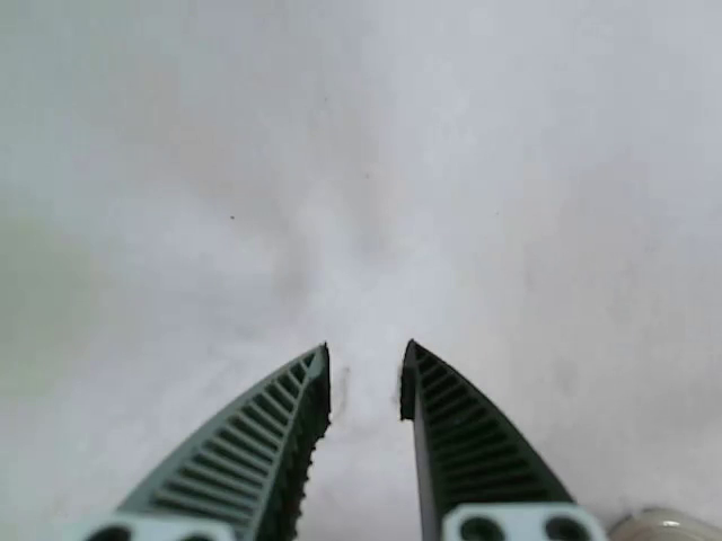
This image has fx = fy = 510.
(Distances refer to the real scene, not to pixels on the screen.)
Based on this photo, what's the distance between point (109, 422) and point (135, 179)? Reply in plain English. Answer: Point (135, 179) lies at a distance from point (109, 422) of about 8.8 centimeters.
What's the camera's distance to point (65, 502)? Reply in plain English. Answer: The picture puts point (65, 502) at a depth of 19.3 centimeters.
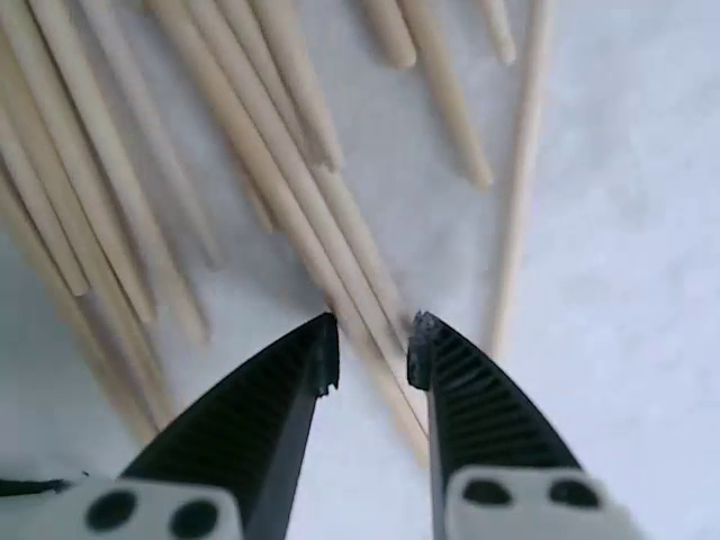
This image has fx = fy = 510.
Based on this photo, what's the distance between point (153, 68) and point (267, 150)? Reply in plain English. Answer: Point (267, 150) lies at a distance from point (153, 68) of about 3.1 centimeters.
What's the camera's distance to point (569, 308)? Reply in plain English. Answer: The picture puts point (569, 308) at a depth of 15.2 centimeters.
